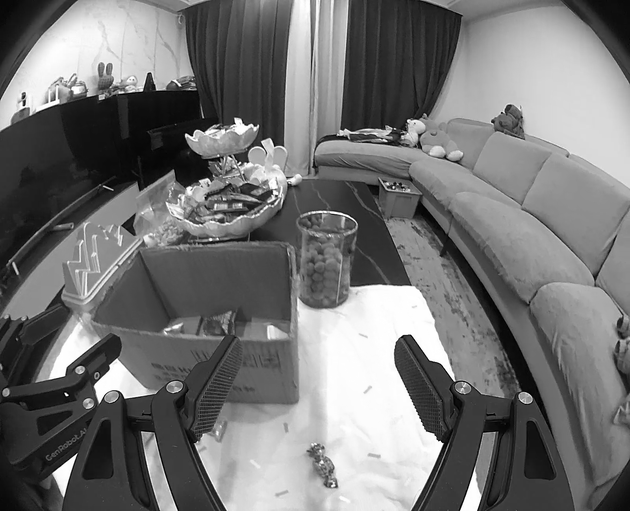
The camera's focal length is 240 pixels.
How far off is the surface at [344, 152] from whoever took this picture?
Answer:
1.69 m
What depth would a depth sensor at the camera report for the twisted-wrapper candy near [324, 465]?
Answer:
0.20 m
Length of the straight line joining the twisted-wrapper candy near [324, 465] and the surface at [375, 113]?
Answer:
2.73 m
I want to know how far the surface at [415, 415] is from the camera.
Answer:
0.26 m
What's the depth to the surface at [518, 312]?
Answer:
0.63 m
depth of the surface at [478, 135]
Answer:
1.55 m
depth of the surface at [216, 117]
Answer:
2.07 m
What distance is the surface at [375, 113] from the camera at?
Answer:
2.10 m
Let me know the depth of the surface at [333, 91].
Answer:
2.00 m
